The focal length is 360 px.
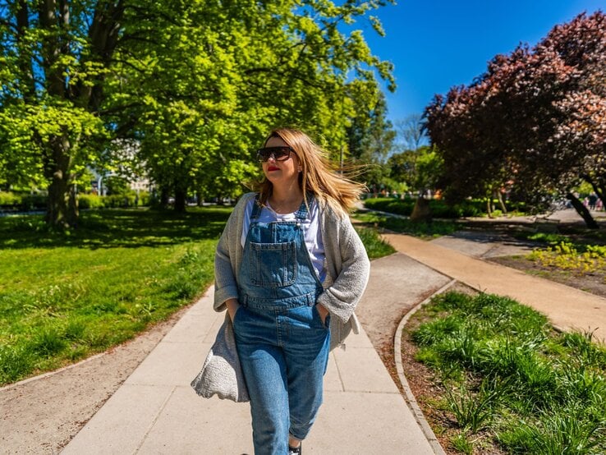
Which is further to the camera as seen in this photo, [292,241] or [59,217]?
[59,217]

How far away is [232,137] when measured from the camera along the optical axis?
464 inches

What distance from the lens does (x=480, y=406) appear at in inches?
107

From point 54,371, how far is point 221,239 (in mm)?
2781

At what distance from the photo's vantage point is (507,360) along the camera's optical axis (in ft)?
11.0

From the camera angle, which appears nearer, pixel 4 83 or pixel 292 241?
pixel 292 241

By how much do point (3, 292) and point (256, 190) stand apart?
21.3 feet

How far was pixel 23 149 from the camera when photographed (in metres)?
10.3

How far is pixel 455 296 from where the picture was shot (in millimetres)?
5535

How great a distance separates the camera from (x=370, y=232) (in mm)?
11227

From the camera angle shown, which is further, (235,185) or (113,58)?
(235,185)

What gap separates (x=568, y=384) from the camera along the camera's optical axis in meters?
2.98

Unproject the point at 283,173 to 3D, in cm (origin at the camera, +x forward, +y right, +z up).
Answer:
(193, -11, 29)

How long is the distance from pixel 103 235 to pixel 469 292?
13076mm

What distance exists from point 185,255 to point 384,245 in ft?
17.8

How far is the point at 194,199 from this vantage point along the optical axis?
2977 inches

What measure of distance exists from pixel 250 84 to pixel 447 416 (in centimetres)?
1462

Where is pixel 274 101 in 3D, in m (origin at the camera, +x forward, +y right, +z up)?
(14.93, -1.19, 5.30)

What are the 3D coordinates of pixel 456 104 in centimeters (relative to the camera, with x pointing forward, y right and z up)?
(1716, 740, 593)

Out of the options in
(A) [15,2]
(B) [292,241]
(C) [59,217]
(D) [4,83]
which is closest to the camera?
(B) [292,241]

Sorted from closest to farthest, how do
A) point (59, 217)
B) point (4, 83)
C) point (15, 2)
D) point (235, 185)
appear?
1. point (4, 83)
2. point (15, 2)
3. point (59, 217)
4. point (235, 185)

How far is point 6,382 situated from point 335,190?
139 inches

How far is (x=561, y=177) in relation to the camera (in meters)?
12.3
